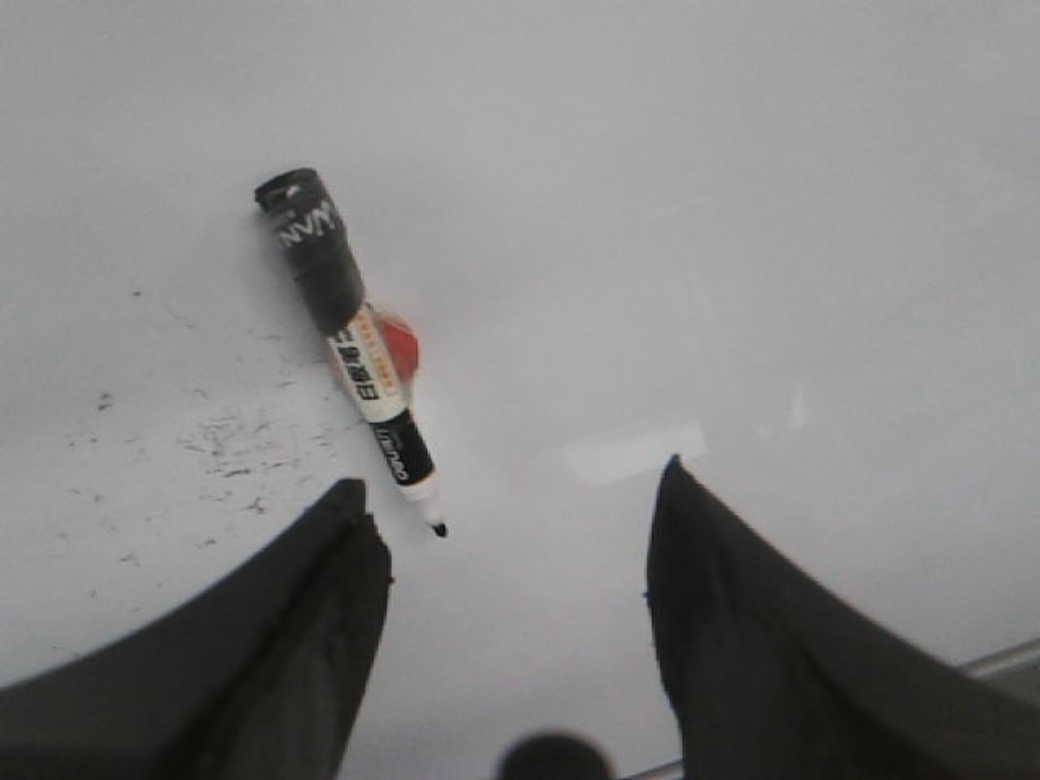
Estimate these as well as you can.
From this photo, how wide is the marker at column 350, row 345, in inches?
Close to 0.7 in.

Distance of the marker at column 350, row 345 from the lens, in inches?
Approximately 9.9 in.

